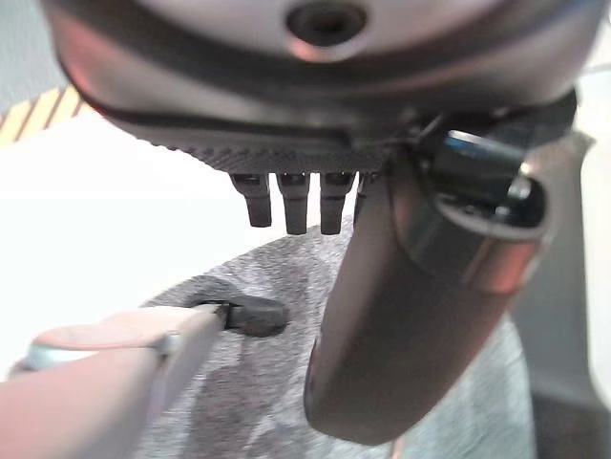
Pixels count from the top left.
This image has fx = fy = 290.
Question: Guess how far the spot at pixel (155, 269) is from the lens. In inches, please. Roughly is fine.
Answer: about 20 in

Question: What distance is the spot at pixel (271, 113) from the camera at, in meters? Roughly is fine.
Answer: about 0.05 m

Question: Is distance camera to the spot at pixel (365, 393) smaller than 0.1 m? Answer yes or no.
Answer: yes

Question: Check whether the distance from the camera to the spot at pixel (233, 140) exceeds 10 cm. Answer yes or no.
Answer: no

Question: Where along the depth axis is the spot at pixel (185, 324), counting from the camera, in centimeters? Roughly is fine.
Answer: about 31 cm

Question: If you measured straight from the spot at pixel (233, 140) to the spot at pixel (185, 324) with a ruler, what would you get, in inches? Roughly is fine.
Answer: about 12 in

